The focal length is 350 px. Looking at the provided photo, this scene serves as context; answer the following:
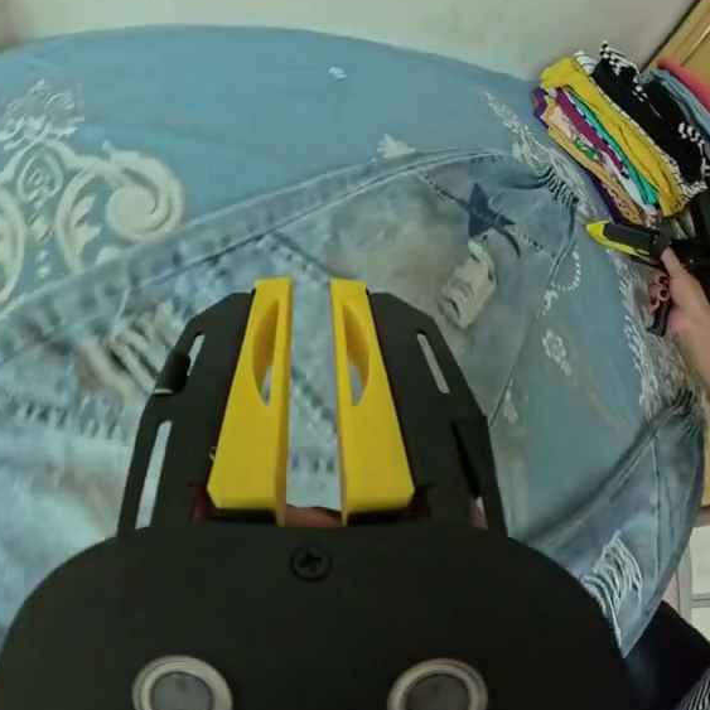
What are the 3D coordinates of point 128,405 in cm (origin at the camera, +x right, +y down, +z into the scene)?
(-14.2, 3.7, 19.5)

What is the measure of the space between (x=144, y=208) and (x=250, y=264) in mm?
109

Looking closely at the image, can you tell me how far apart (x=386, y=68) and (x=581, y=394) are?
0.590 meters

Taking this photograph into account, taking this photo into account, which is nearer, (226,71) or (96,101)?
(96,101)

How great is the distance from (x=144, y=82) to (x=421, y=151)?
14.66 inches

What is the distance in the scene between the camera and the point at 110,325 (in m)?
0.212

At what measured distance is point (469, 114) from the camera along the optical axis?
1.738 ft

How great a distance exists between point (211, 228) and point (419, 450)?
26.6 centimetres

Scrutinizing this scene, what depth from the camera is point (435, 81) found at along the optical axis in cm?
53.3

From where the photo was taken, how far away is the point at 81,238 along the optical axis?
8.59 inches

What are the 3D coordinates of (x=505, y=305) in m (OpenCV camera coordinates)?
(0.168, -0.049, 0.374)

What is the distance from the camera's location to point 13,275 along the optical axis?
0.611 ft

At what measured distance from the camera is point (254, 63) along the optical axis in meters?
0.360

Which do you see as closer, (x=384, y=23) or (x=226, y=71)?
(x=226, y=71)

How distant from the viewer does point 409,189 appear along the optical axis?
1.238 feet

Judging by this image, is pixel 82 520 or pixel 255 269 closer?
pixel 82 520

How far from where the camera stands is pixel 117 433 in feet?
0.616

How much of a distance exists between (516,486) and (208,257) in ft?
1.111

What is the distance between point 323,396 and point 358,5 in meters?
0.686

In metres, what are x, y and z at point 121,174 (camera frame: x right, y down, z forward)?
(-0.213, -0.158, 0.246)

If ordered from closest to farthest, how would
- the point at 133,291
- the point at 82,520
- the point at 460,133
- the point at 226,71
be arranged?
the point at 82,520 < the point at 133,291 < the point at 226,71 < the point at 460,133

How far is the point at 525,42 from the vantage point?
25.28 inches

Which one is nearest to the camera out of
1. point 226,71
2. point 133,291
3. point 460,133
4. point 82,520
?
point 82,520
